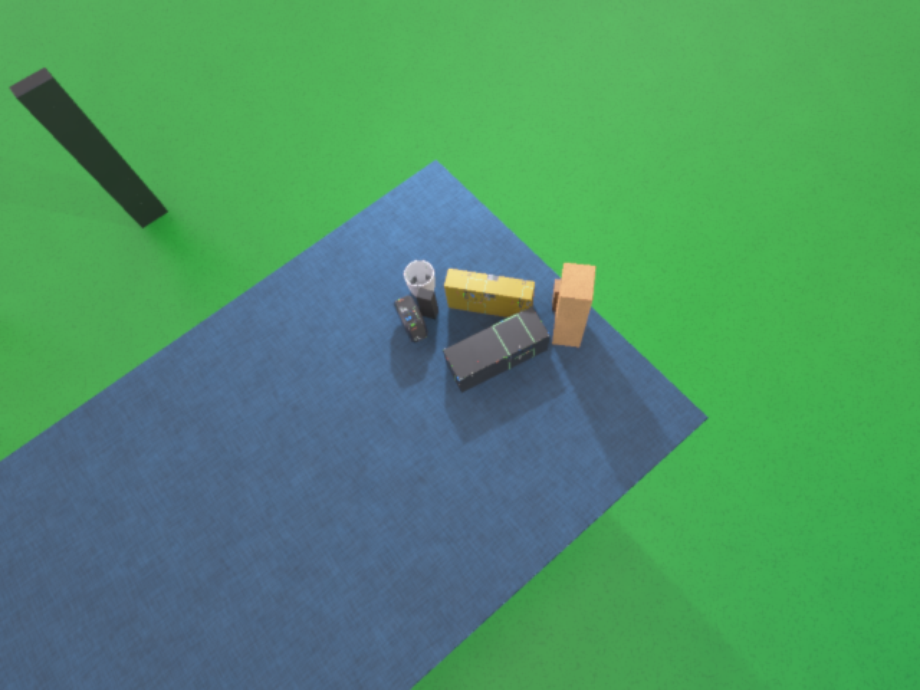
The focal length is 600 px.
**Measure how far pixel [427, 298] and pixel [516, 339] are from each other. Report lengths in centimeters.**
17.6 cm.

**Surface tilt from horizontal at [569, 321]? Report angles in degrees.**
90°.

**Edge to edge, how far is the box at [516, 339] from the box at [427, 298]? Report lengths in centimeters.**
9.1 cm.

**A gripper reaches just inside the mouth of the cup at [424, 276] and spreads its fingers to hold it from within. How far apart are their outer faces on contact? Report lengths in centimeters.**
5.2 cm.

